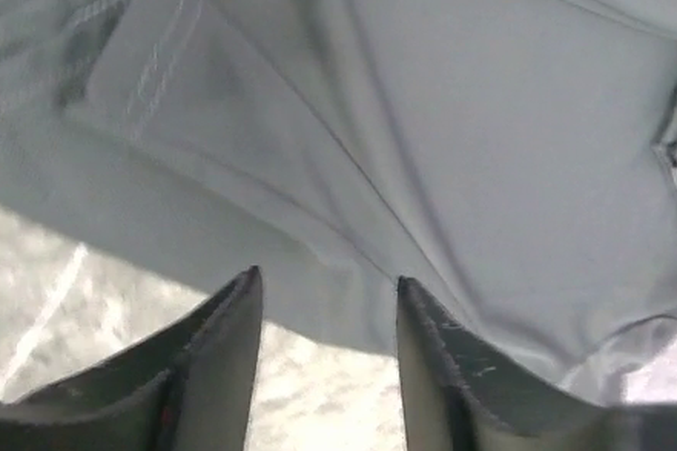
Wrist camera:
what's the forward distance to the grey cloth near (505, 74) from the fingertips along the gripper's pointing direction
Use centimetres. Just the number.
14.4
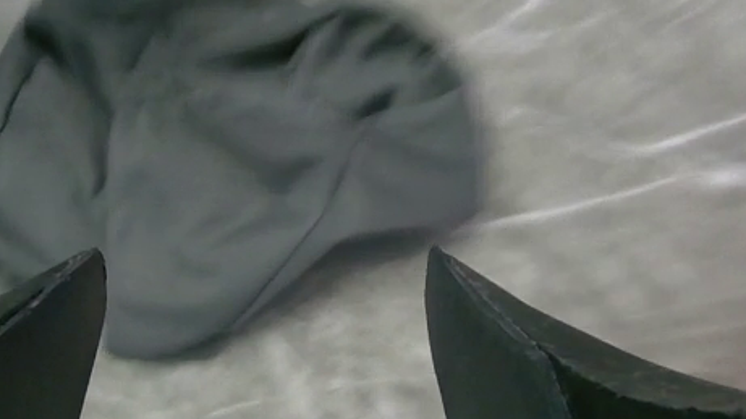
what's the forward distance to the grey cloth near (180, 122) from the fingertips along the gripper's pointing direction
Use centimetres. Just the number.
16.7
